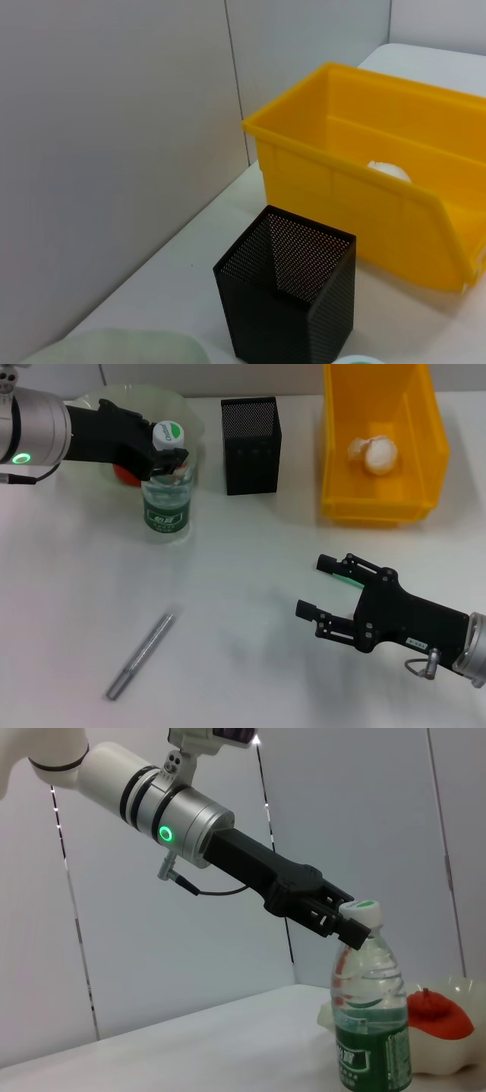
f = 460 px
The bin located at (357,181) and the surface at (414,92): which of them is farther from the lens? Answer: The surface at (414,92).
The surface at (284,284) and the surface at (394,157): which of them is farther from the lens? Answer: The surface at (394,157).
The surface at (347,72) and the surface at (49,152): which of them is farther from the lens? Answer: The surface at (347,72).
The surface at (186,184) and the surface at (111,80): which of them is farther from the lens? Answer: The surface at (186,184).
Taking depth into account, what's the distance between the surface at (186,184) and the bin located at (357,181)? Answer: Approximately 18.7 cm.
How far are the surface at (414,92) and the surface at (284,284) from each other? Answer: Approximately 22.3 cm.
